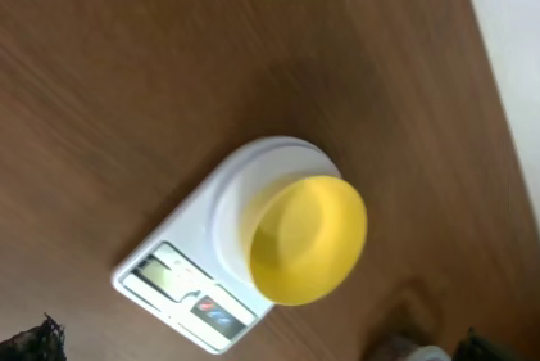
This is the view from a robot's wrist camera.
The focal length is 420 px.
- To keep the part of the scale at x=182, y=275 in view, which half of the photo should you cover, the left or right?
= right
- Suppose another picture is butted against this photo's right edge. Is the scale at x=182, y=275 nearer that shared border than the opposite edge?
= no
